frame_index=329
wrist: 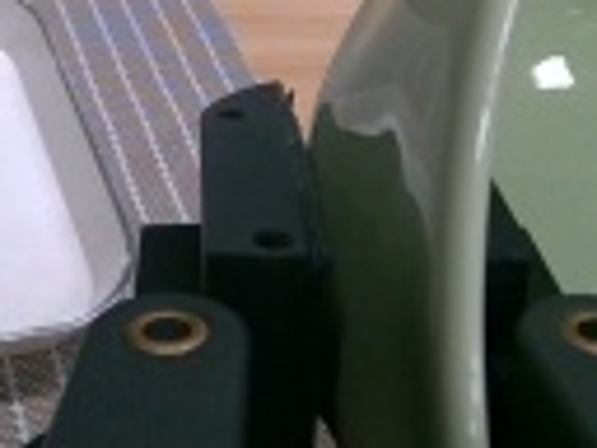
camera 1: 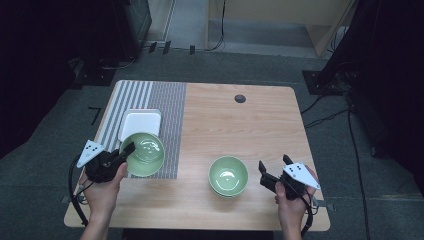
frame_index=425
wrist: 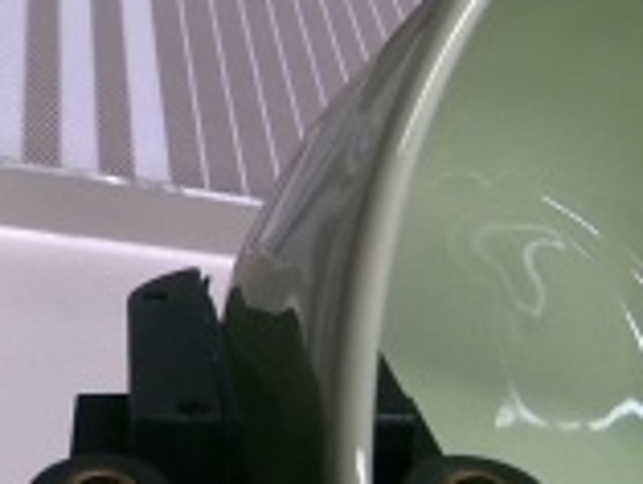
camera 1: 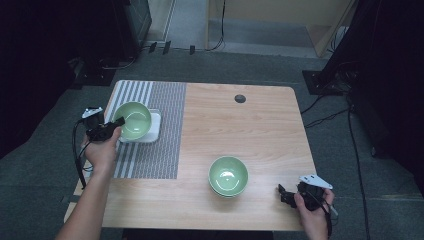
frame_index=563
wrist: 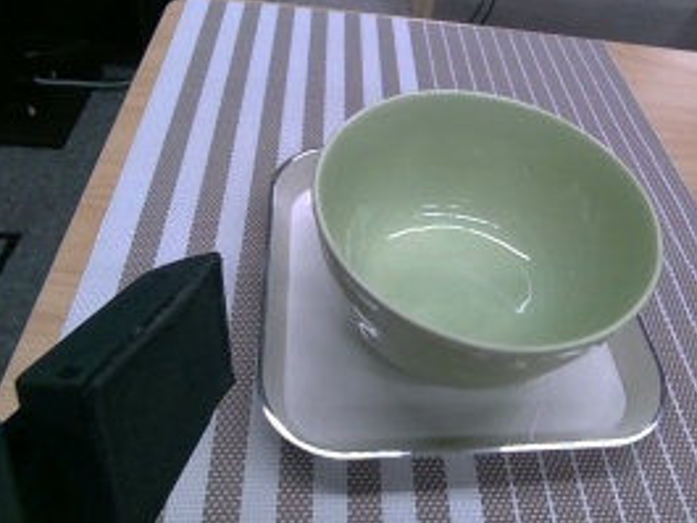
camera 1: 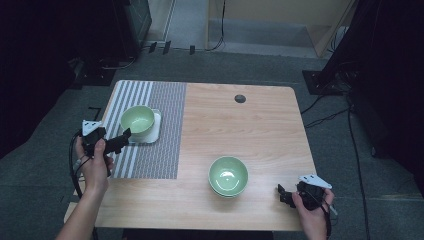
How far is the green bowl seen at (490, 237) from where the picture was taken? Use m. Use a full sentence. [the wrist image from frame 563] The z-distance from the camera to the green bowl seen at (490, 237) is 0.247 meters.
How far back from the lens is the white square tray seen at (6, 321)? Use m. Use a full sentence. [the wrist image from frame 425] The white square tray seen at (6, 321) lies at roughly 0.207 meters from the camera.
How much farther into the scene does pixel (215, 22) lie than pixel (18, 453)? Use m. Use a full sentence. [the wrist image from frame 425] The camera's distance to pixel (215, 22) is greater than its distance to pixel (18, 453) by 0.143 meters.
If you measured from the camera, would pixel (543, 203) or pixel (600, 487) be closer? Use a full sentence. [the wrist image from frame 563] Of pixel (543, 203) and pixel (600, 487), the lower depth value goes to pixel (600, 487).
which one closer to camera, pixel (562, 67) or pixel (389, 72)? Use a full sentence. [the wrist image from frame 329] Comparing how far pixel (562, 67) and pixel (389, 72) are from the camera, the nearer is pixel (389, 72).
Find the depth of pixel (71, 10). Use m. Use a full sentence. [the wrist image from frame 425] Along the camera's viewing axis, pixel (71, 10) is 0.299 meters out.
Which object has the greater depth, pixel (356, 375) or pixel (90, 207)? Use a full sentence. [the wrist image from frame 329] Comparing pixel (356, 375) with pixel (90, 207), the object at greater depth is pixel (90, 207).
